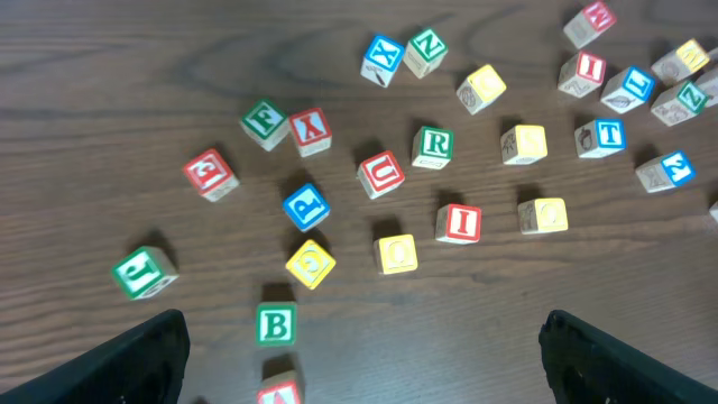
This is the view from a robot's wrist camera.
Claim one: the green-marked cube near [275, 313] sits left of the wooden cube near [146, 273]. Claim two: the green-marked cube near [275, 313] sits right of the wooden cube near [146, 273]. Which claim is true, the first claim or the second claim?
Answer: the second claim
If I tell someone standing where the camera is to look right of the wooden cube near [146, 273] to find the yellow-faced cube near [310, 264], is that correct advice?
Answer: yes
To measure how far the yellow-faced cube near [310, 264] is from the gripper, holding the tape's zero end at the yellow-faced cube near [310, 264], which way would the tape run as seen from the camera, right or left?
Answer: right
